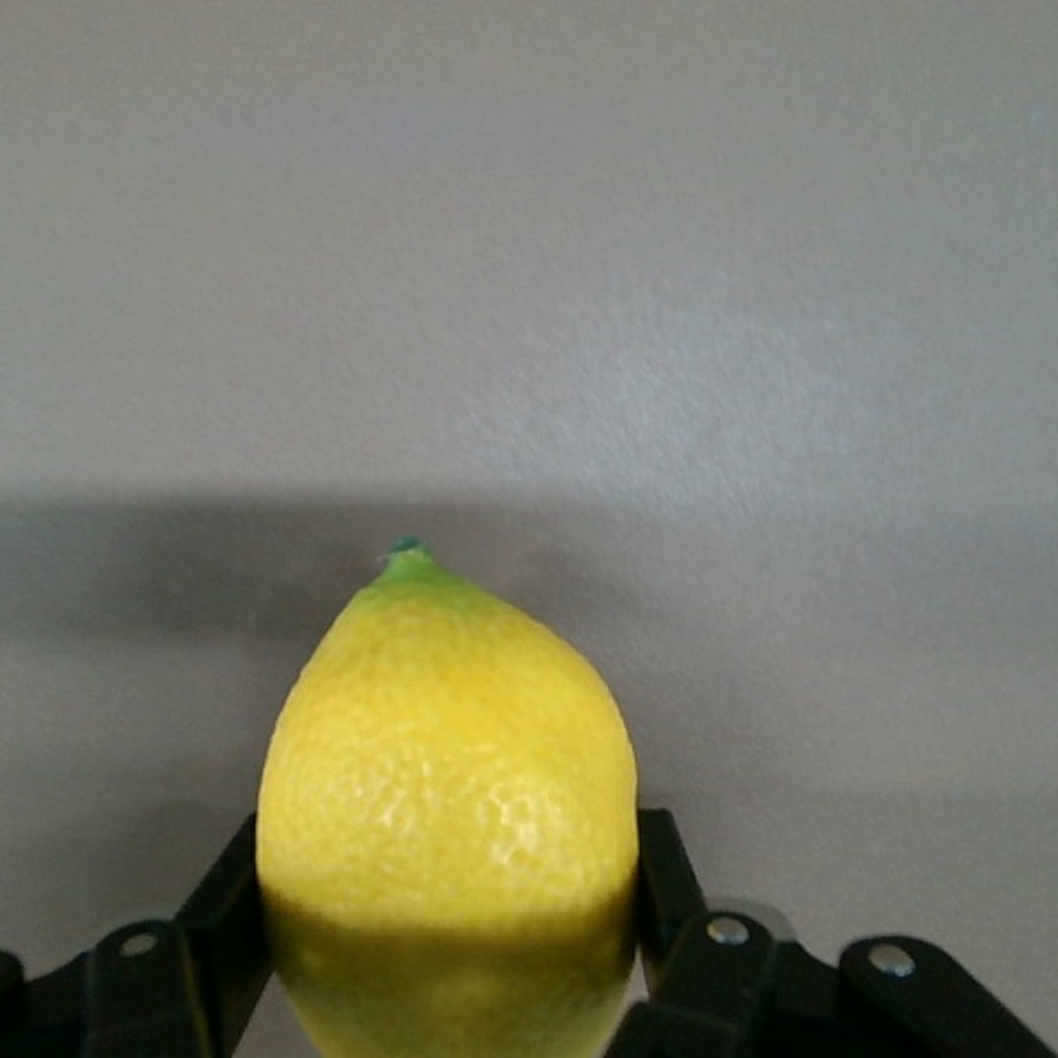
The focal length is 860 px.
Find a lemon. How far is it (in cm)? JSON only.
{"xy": [450, 838], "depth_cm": 11.2}
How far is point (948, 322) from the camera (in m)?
0.17
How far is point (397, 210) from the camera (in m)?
0.17
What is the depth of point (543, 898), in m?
0.11
